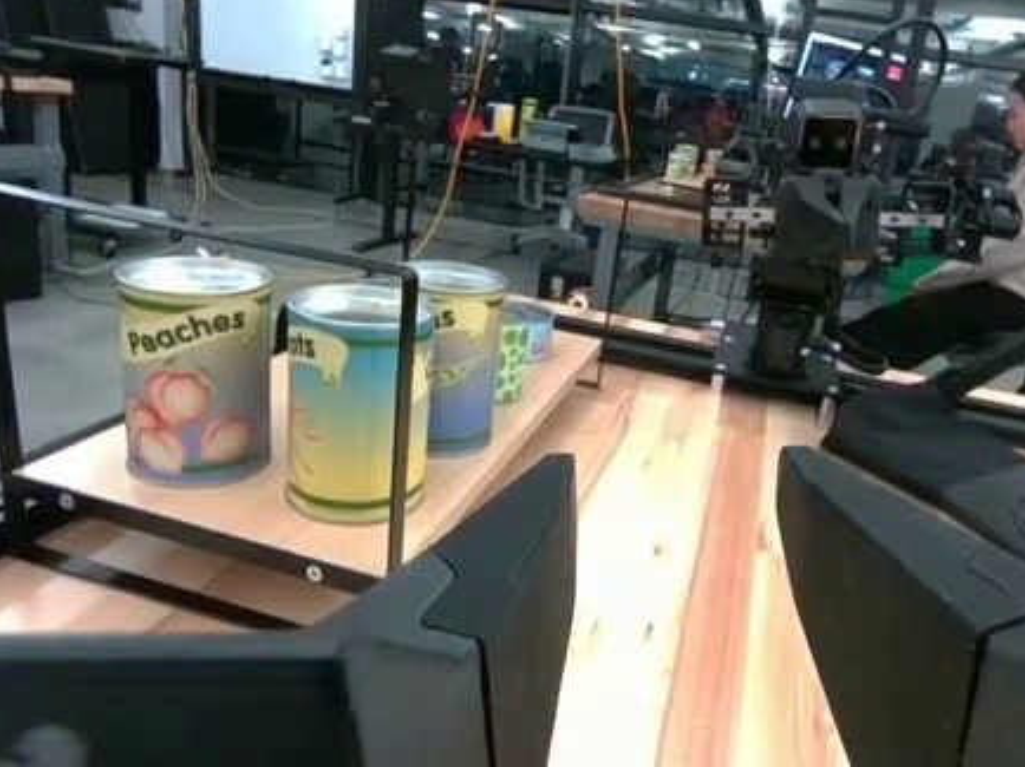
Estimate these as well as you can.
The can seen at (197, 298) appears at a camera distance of 34.4 centimetres.
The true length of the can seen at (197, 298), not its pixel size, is 11.1 centimetres.
